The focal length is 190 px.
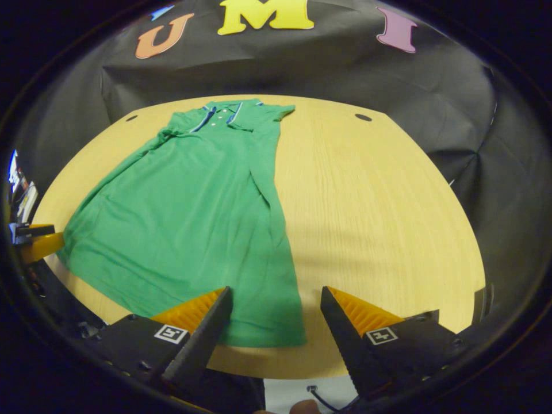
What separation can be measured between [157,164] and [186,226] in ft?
0.523

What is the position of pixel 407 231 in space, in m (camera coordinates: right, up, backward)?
(0.174, -0.035, -0.195)

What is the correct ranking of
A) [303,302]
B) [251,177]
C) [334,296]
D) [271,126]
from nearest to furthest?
[334,296]
[303,302]
[251,177]
[271,126]

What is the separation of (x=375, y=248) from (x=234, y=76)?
0.733m

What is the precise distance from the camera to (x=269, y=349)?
0.368 ft

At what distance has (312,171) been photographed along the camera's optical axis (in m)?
0.259

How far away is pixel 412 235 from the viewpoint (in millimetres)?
191

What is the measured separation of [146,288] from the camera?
0.438 ft

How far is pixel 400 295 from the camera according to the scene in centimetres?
14.1

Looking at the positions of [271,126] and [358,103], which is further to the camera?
[358,103]

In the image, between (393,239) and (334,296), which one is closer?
(334,296)

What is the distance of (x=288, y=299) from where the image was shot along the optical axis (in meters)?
0.145

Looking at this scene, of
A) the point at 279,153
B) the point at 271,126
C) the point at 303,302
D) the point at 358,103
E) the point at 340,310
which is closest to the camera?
the point at 340,310

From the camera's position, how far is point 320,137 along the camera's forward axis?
33.1 centimetres

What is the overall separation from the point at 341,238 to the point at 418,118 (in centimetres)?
65.1

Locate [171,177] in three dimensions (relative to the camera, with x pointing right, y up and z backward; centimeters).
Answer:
(-15.1, 4.9, -23.4)

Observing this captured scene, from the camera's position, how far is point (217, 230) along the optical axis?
0.186 meters

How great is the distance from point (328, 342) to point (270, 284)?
86 millimetres

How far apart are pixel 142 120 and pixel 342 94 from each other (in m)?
0.702

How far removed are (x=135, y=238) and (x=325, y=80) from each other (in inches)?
28.03

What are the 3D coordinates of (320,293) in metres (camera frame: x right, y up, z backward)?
(0.041, -0.091, -0.150)

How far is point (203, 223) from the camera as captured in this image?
0.624 ft

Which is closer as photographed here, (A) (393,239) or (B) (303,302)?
(B) (303,302)
